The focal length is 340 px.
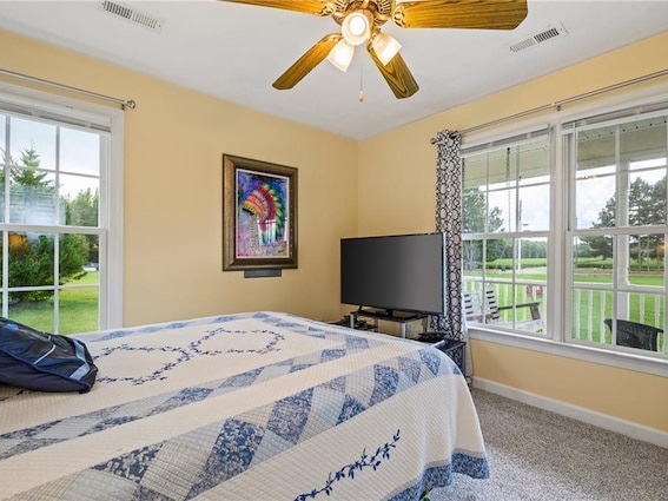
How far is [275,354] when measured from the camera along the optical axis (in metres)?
1.48

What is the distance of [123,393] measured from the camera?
1.08 meters

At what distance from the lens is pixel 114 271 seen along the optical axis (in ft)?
8.21

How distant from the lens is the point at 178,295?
281 centimetres

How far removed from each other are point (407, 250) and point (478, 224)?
731 millimetres

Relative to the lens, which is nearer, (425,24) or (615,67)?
(425,24)

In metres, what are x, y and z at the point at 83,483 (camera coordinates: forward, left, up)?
(0.68, 0.50, -0.46)

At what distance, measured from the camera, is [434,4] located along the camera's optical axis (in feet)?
4.81

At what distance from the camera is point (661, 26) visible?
6.97 feet

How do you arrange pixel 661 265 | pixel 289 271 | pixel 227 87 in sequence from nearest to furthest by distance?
1. pixel 661 265
2. pixel 227 87
3. pixel 289 271

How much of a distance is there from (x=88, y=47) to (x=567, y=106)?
3411 millimetres

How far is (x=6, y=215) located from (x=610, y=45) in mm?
4100

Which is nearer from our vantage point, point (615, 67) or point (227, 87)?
point (615, 67)

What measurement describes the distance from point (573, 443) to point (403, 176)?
2.61 m

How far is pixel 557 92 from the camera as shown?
2614mm

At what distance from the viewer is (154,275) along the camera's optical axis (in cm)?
269

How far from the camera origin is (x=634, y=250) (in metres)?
2.42

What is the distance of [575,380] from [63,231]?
3809 mm

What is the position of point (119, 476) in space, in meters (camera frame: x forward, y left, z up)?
(0.72, 0.45, -0.48)

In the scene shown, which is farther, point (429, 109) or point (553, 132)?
point (429, 109)

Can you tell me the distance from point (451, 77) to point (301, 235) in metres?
1.99

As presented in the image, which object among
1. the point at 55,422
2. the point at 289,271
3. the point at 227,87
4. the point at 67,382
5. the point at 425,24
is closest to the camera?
the point at 55,422

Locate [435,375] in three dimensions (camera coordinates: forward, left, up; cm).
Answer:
(152, -44, -55)
